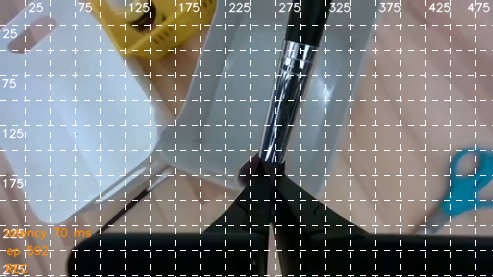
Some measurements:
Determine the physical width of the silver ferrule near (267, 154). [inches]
about 0.4 inches
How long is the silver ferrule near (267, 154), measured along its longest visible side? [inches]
about 1.8 inches
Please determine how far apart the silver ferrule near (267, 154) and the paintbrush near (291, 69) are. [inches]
about 1.3 inches
